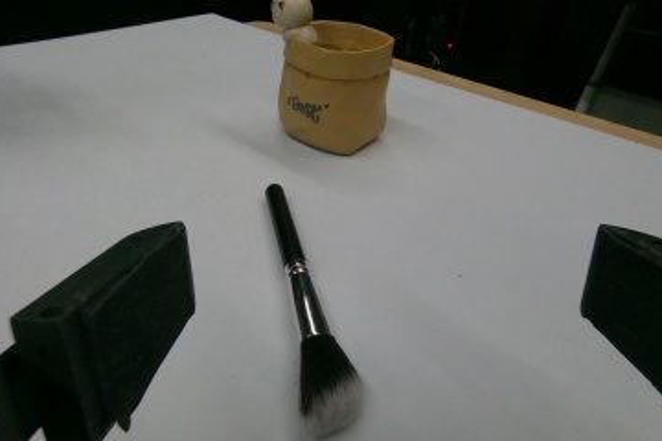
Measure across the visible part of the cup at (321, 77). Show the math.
Physical size: about 7.6 cm
Edge pixels: (282, 73), (386, 85)
Apparent size = sqrt((386 - 282)^2 + (85 - 73)^2) = 105 px
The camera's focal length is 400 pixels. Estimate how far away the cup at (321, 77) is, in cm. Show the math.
Depth = focal length * physical size / apparent size = 400 * 7.6 / 105 = 29.0 cm
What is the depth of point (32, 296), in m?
0.182
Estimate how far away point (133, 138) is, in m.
0.301
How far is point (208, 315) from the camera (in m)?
0.180
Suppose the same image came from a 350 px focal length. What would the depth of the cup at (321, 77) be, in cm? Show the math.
Depth = focal length * physical size / apparent size = 350 * 7.6 / 105 = 25.3 cm
